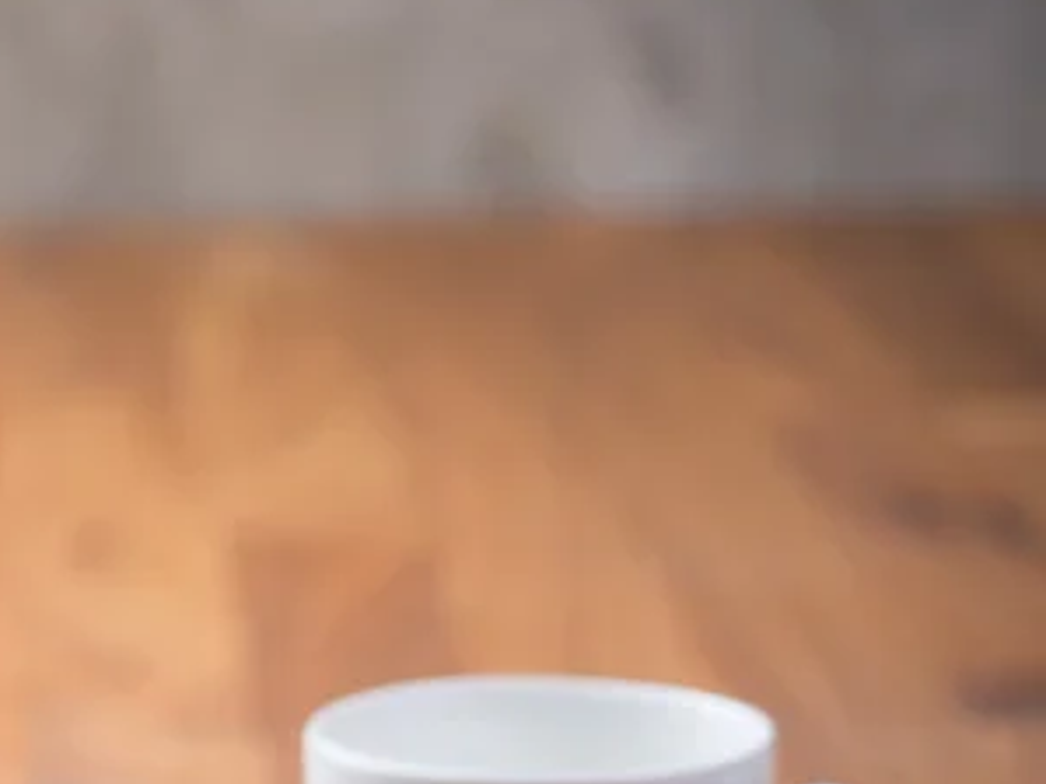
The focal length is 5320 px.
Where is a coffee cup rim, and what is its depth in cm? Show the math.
Location: (554, 778)
Edges: (306, 733), (774, 729)
Span in pixels = √((774 − 306)² + (733 − 729)²) = 468 px
True span ≈ 7.3 cm
Distance from the camera = focal length × true span ÷ span in pixels = 5320 × 7.3 ÷ 468 = 83.0 cm
